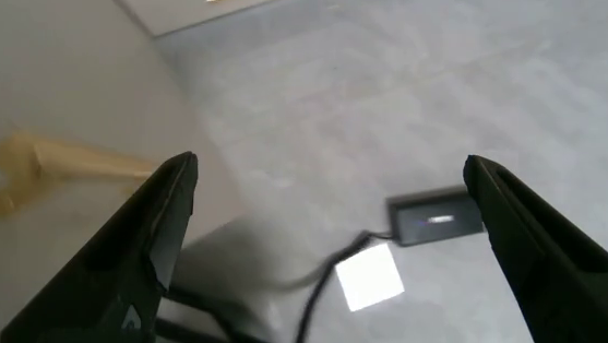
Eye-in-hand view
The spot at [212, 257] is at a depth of 83.3 cm.
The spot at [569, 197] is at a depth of 90.0 cm.
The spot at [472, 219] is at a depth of 82.3 cm.
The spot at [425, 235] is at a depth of 82.4 cm.
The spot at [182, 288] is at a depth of 82.2 cm.
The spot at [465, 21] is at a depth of 91.6 cm.
